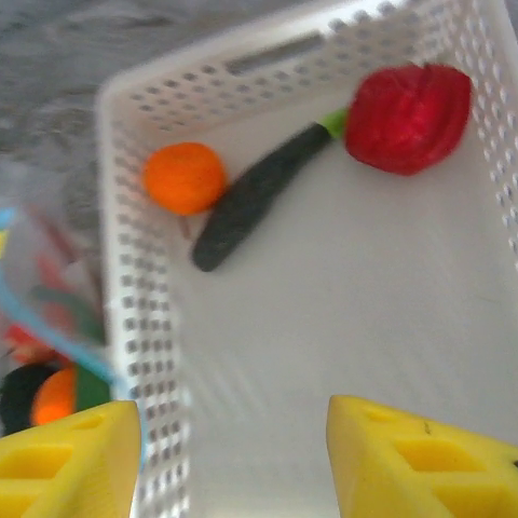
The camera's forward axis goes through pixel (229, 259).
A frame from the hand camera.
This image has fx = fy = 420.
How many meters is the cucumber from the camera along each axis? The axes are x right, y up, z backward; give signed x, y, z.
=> (0.019, 0.047, -0.305)
